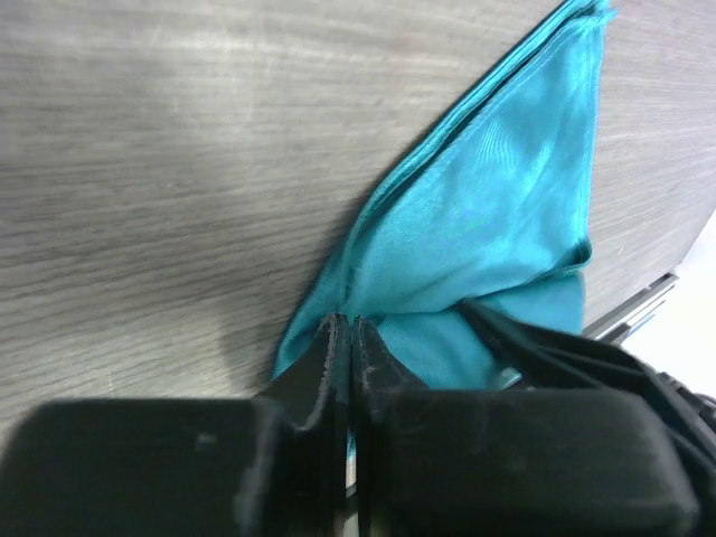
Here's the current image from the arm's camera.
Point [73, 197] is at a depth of 9cm.
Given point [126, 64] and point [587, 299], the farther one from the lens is point [587, 299].
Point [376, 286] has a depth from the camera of 17cm.
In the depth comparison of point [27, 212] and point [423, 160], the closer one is point [27, 212].
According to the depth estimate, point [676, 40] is 24cm from the camera.
